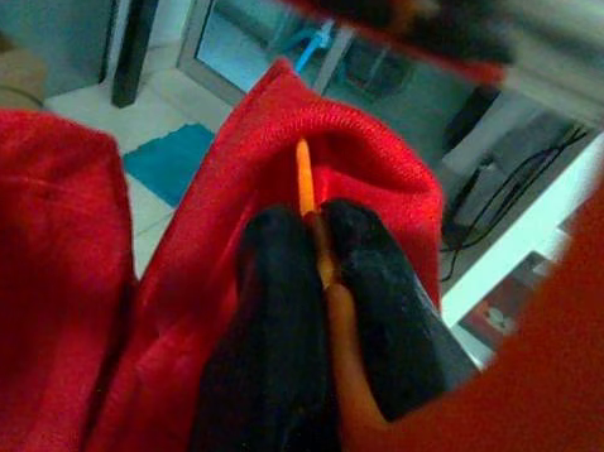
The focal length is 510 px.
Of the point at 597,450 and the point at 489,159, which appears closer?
the point at 597,450

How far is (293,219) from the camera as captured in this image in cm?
8.8

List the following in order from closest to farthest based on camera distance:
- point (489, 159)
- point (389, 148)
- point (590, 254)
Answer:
point (590, 254) → point (389, 148) → point (489, 159)

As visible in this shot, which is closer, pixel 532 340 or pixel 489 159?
pixel 532 340

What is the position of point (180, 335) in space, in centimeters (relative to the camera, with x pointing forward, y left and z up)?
(11.3, 2.7, -2.4)

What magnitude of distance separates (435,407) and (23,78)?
1.06 meters

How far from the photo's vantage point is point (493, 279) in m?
0.82

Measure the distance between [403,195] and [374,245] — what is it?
38mm

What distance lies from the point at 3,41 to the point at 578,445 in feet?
3.65

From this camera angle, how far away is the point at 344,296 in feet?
0.23

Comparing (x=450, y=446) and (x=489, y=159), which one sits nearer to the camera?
(x=450, y=446)

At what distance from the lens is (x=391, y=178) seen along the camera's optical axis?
111mm

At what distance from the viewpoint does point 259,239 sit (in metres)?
0.08

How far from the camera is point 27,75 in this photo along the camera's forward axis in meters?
0.94

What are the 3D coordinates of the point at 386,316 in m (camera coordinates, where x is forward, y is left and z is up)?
(0.064, -0.010, -0.011)

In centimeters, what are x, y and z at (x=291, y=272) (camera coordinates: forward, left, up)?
(7.3, 0.2, -0.6)

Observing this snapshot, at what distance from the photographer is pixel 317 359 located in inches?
2.44

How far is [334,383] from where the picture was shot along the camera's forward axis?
6.3 cm

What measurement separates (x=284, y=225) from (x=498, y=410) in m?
0.04

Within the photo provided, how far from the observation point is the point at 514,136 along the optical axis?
3.118 feet

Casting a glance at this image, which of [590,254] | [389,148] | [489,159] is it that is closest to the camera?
[590,254]

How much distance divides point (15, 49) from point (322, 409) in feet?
3.60
